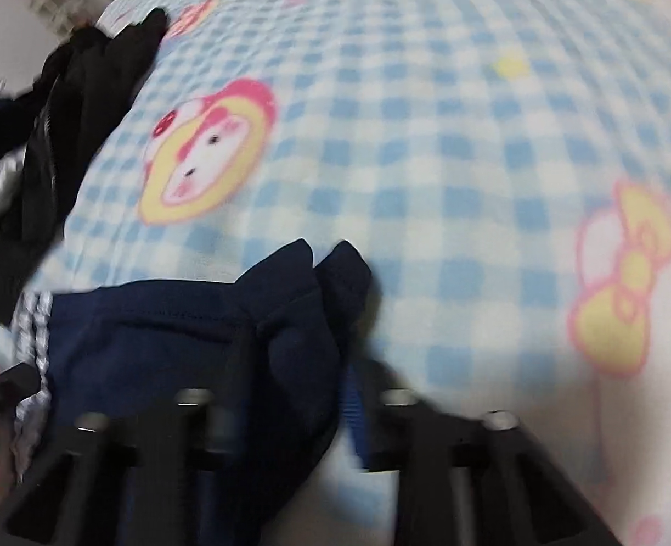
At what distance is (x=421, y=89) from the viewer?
0.491 feet

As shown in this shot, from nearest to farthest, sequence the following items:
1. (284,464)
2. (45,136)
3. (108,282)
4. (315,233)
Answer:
(284,464) → (315,233) → (108,282) → (45,136)

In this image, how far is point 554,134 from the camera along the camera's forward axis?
4.54 inches

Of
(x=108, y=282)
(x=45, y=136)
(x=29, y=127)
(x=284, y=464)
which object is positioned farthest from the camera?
(x=29, y=127)

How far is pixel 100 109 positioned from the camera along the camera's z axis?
0.24 metres

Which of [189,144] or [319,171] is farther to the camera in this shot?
[189,144]

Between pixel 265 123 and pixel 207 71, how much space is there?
0.442ft

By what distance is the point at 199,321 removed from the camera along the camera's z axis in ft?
0.37

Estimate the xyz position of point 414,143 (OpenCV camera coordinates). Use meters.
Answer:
(0.035, -0.055, 0.137)

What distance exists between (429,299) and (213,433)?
0.08 meters

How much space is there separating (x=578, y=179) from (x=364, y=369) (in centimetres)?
11.0

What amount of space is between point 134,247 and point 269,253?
8.7 centimetres

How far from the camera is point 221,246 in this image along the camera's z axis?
14.0 cm

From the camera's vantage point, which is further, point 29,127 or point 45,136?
point 29,127

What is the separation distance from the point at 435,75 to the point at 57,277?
10.87 inches

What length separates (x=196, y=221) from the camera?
15.0cm

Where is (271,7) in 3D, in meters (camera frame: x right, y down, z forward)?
(-0.059, -0.283, 0.276)

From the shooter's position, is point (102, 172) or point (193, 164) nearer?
point (193, 164)

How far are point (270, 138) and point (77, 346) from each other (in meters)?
0.14

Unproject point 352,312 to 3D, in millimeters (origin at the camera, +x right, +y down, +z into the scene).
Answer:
(6, 13, 110)

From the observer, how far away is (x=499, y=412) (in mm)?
77

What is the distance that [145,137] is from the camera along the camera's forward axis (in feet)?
0.72

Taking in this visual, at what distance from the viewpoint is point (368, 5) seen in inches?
8.27
